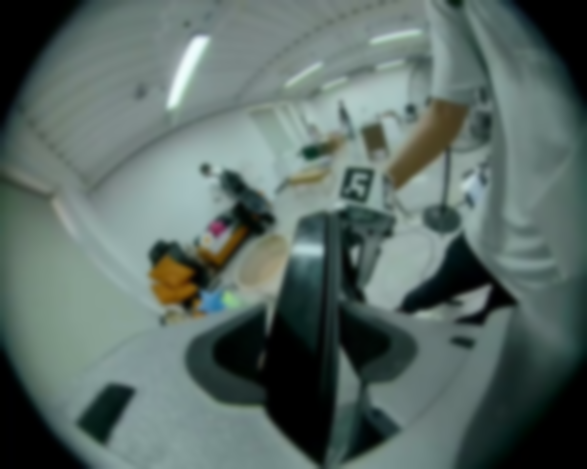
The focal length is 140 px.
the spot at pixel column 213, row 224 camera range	2.58 m.
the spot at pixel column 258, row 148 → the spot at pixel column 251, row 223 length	2.39 m.
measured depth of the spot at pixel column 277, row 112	3.86 m.
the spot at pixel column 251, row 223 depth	2.42 m.
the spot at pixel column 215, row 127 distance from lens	2.45 m.
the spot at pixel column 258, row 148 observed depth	3.41 m.
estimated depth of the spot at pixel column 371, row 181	0.18 m.
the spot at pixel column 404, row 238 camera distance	1.17 m.
